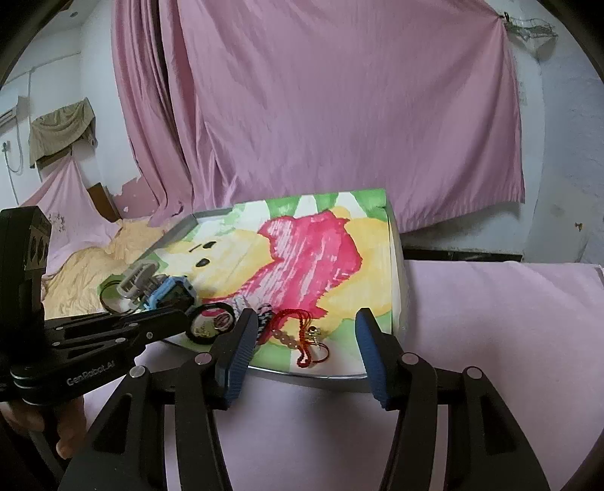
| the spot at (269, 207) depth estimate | 34.9 cm. |
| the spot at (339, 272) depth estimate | 23.8 cm. |
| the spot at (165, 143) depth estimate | 112.0 cm. |
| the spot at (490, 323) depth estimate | 14.5 cm. |
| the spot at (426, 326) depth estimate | 16.6 cm. |
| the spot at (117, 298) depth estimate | 23.7 cm. |
